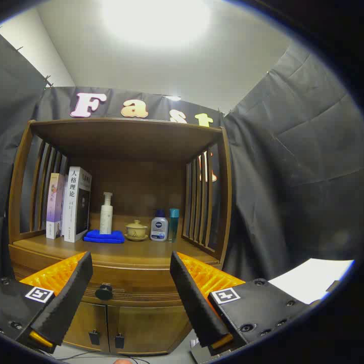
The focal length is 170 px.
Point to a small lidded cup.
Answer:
(137,230)

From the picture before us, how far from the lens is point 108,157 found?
2.059ft

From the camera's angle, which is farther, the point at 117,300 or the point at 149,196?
the point at 149,196

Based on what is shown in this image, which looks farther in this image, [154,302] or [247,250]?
[247,250]

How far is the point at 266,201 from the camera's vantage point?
103.2cm

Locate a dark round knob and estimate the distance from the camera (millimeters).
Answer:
(104, 292), 230 millimeters

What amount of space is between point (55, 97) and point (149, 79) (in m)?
1.215

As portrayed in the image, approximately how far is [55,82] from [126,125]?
1.672 m

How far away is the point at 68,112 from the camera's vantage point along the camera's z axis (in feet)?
3.037

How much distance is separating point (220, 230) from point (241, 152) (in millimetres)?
1200

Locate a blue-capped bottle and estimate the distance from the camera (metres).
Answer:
(159, 226), 0.577 metres

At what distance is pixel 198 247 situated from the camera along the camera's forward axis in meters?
0.491

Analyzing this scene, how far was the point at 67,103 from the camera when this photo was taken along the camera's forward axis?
0.927m

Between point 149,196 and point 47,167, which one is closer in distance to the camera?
point 47,167

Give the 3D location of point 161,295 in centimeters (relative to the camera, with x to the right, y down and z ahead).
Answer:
(-2.4, 29.1, 29.1)

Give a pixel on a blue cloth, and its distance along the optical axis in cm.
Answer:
(104, 236), 45.7 cm

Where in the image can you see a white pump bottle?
(106, 215)

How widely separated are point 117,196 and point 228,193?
461 mm

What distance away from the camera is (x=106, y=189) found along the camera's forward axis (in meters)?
0.639

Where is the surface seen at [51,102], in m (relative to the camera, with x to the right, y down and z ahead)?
(-0.962, -0.763, 0.860)

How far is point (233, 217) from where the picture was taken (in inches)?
46.07

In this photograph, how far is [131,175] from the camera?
2.236ft
